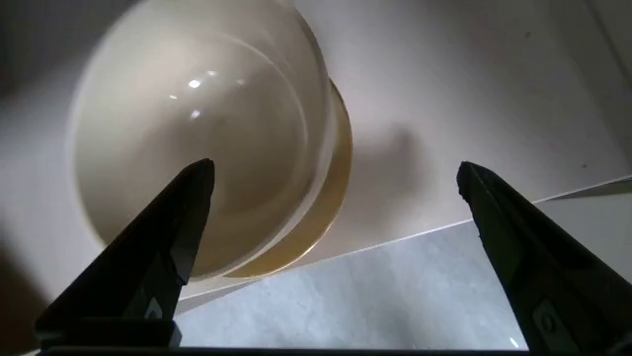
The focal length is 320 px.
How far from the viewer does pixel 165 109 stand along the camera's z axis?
0.580 ft

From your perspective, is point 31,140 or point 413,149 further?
point 31,140

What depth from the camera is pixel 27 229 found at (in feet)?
0.97

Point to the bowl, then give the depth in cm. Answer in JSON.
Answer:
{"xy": [198, 138], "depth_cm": 18.3}

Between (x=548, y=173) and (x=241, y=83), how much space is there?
0.17 metres

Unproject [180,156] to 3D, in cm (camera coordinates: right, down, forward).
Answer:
(-7.7, -1.1, 18.4)

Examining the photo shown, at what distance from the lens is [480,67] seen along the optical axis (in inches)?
7.36

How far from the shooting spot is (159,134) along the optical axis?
17.9cm

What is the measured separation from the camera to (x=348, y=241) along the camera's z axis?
203mm

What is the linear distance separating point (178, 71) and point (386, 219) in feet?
0.47

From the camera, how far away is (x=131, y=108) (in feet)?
0.56

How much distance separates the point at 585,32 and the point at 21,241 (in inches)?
17.84

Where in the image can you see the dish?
(331, 208)

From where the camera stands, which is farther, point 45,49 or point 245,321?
point 245,321

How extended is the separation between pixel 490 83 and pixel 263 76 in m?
0.13

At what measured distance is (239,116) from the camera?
17.9cm

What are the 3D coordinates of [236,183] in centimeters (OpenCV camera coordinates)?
(-4.4, 0.4, 18.1)

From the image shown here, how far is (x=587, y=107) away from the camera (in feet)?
0.54

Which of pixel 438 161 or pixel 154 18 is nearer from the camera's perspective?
pixel 154 18
